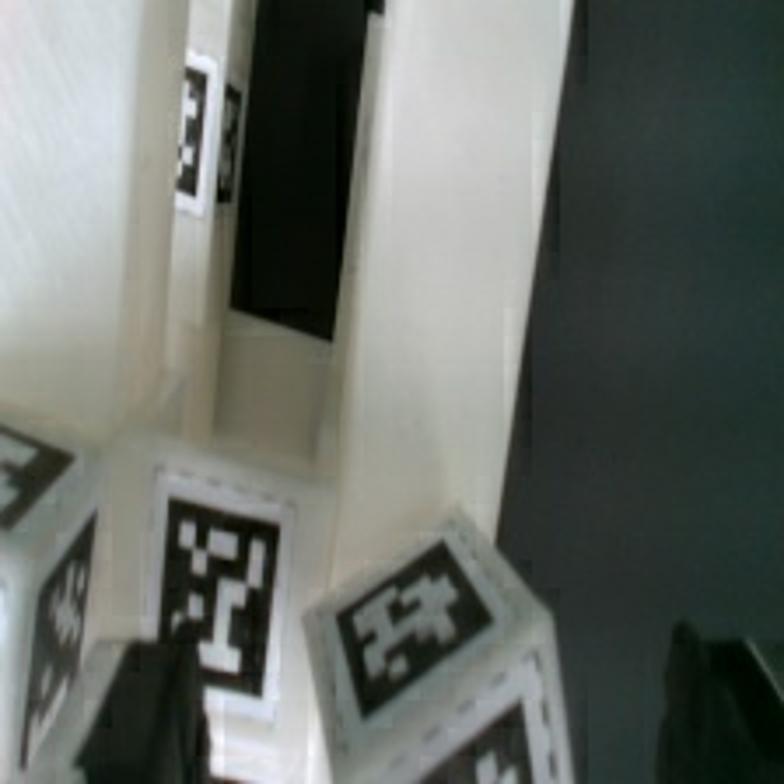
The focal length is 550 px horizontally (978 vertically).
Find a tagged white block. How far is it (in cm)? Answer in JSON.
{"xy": [435, 666], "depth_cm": 7.7}
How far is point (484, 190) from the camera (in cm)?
10.3
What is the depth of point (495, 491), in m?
0.110
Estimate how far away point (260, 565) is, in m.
0.106
